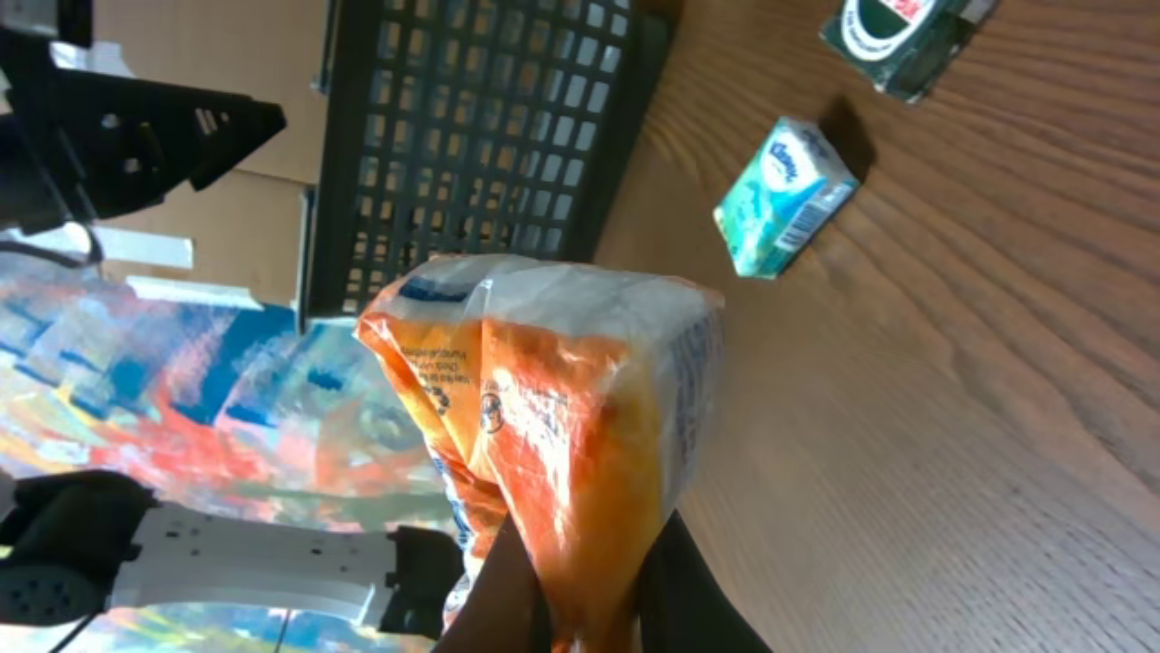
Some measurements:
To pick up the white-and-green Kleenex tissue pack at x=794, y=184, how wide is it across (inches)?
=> 2.1
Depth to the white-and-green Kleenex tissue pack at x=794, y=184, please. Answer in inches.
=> 11.6
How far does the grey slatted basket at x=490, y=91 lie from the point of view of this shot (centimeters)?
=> 49.5
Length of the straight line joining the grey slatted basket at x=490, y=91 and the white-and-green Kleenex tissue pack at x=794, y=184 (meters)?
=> 0.299
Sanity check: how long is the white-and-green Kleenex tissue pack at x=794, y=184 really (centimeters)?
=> 7.4
